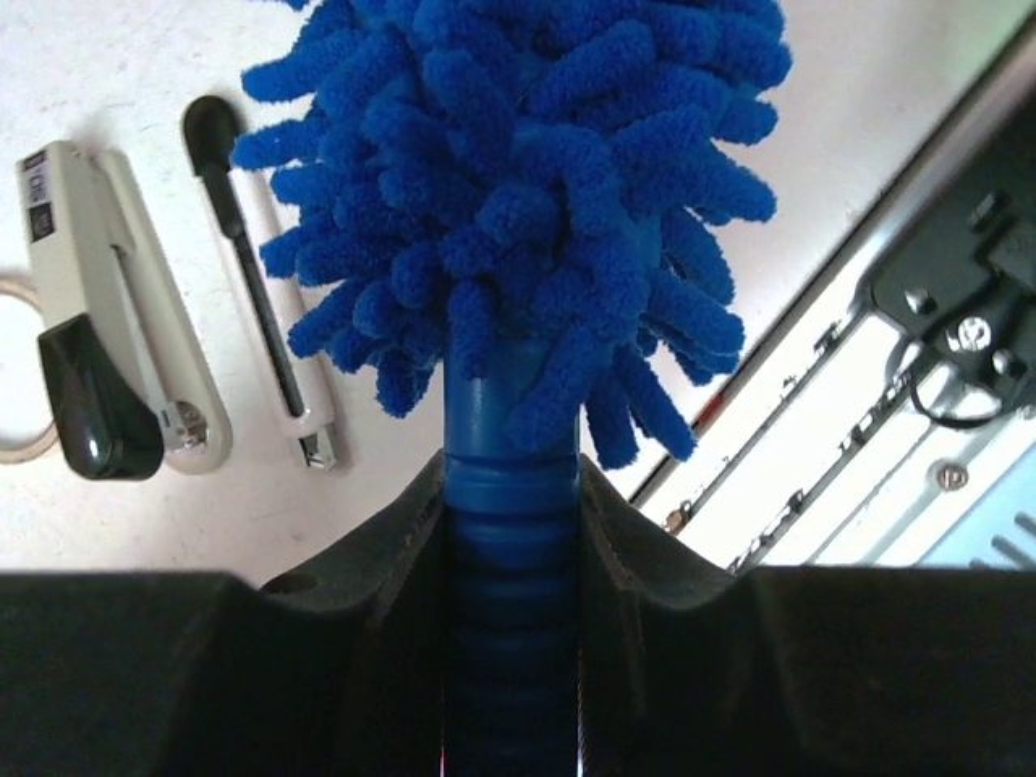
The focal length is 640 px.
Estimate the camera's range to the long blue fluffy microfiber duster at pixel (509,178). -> 3.8 in
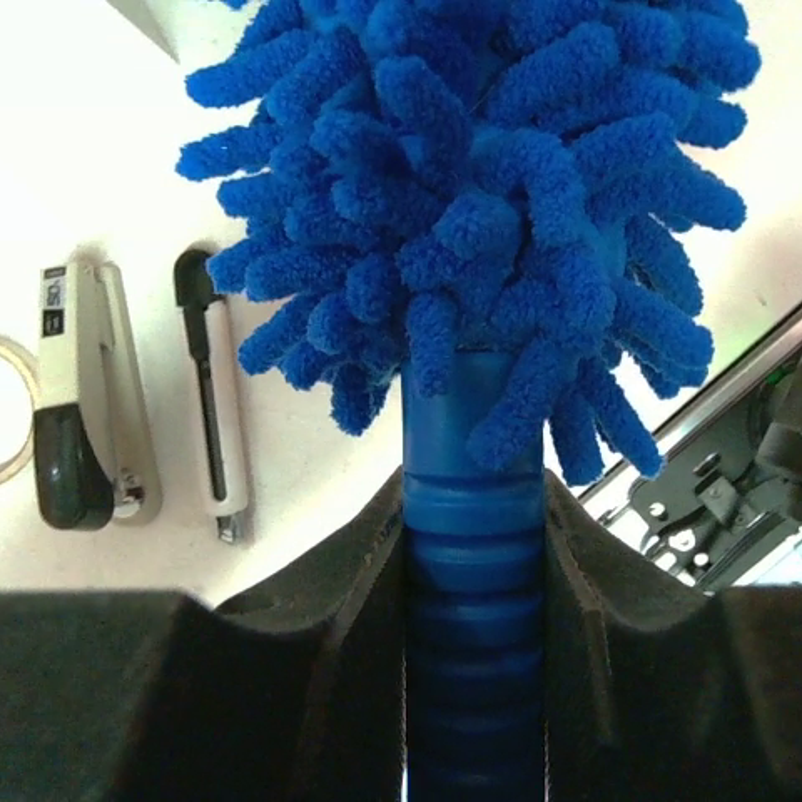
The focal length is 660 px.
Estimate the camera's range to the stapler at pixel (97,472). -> 13.5 in
